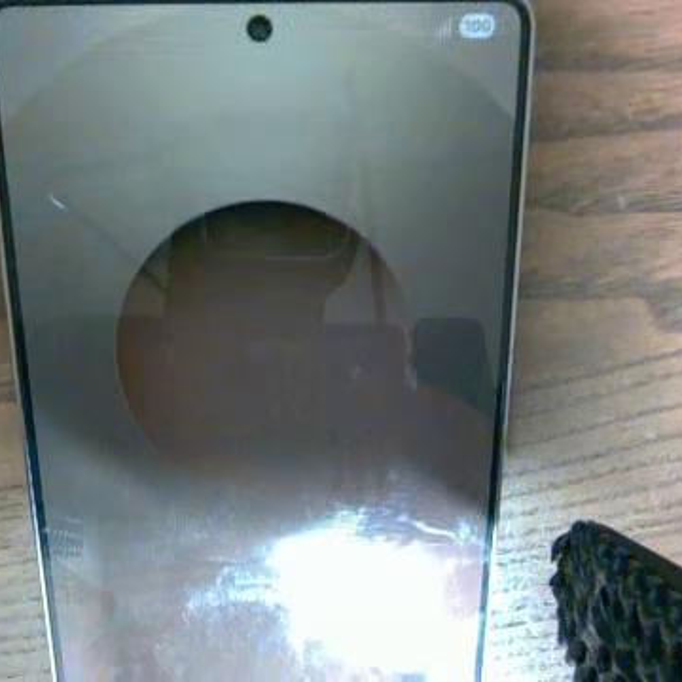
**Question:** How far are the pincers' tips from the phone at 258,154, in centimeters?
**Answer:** 6.2 cm

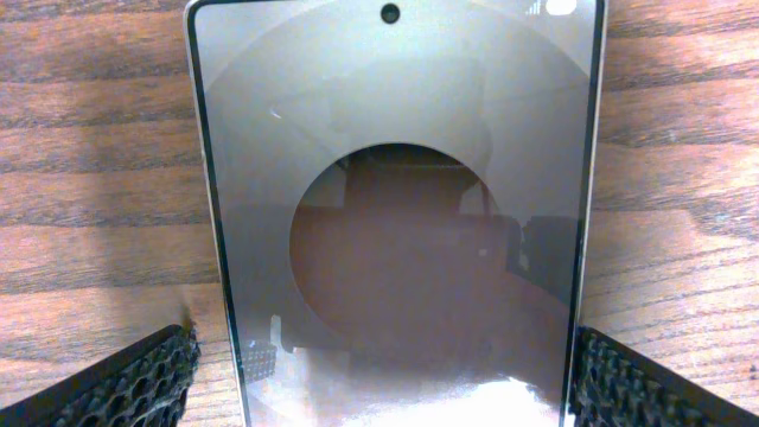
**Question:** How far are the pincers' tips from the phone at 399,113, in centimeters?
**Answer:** 5.7 cm

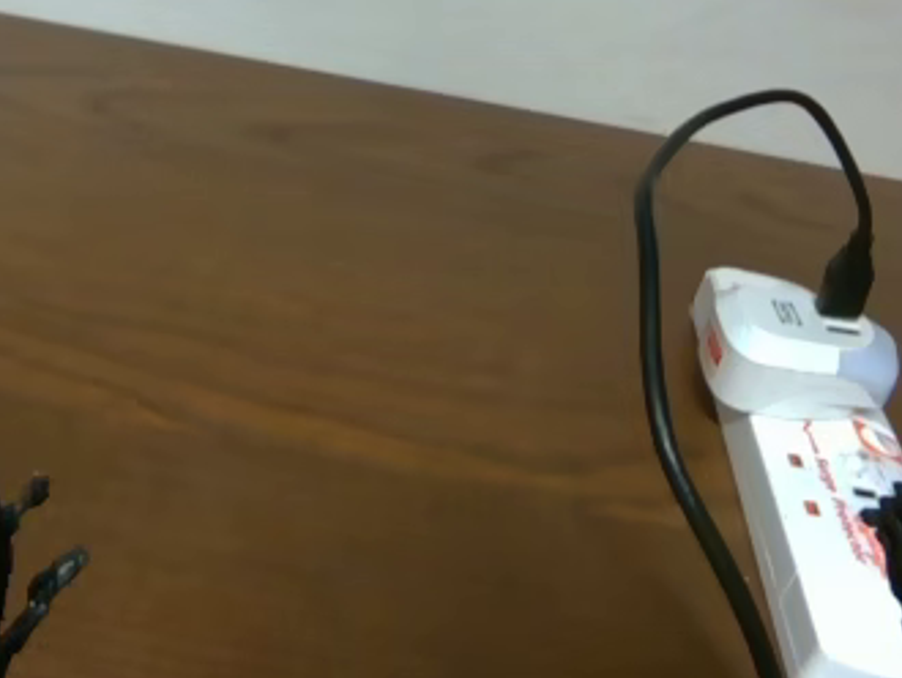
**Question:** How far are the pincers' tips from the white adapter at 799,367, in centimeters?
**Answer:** 28.8 cm

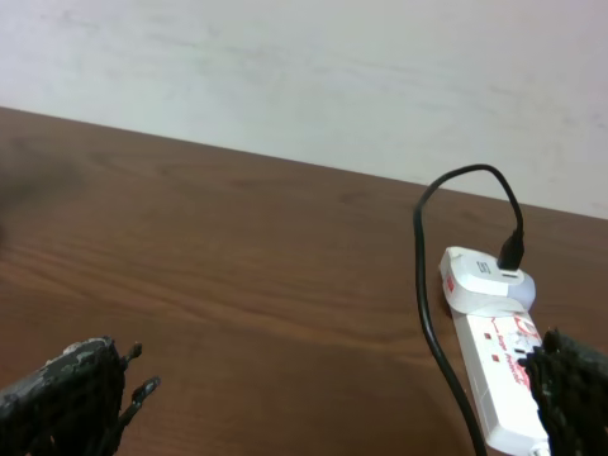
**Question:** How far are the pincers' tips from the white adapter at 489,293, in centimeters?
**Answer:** 28.8 cm

